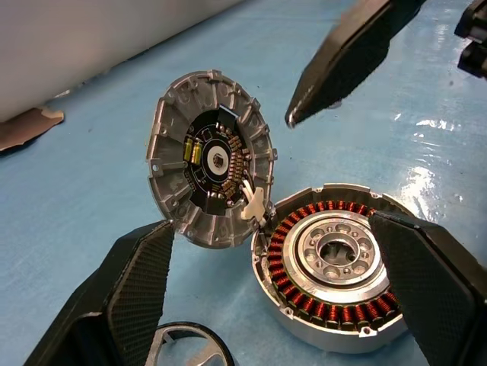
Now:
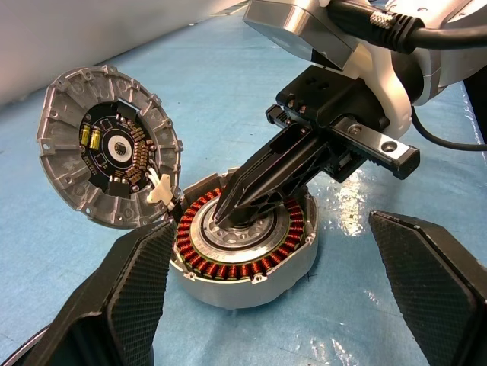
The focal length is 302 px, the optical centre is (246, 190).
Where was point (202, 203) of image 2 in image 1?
[295, 220]
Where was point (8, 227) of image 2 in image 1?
[97, 211]
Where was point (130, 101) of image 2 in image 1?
[231, 108]
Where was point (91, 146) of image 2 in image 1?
[193, 161]
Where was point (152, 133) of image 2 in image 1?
[249, 141]
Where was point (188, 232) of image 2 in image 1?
[280, 253]
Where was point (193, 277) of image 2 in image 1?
[291, 315]
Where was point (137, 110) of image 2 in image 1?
[236, 116]
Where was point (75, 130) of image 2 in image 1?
[180, 145]
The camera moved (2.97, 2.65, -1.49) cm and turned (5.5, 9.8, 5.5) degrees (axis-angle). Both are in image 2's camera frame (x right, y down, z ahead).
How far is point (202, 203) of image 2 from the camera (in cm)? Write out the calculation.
In image 1: (295, 220)
Lens distortion: small
Corrected for the turn = (295, 220) rotated by (-5.5, -9.8, -5.5) degrees = (247, 247)
Shift in x = 247 - 202 = 45 px
Pixels from centre = 247 - 246 = 1 px
Depth = (focal length * move right - pixels from centre * move ahead) / shift = (302 * 2.97 - 1 * (-1.49)) / 45 = (896.94 - (-1.49)) / 45 = 898.43 / 45 = 20.0 cm
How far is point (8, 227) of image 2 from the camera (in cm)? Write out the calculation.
In image 1: (97, 211)
Lens distortion: too large to triangulate
Depth by eye ~ 25.1 cm
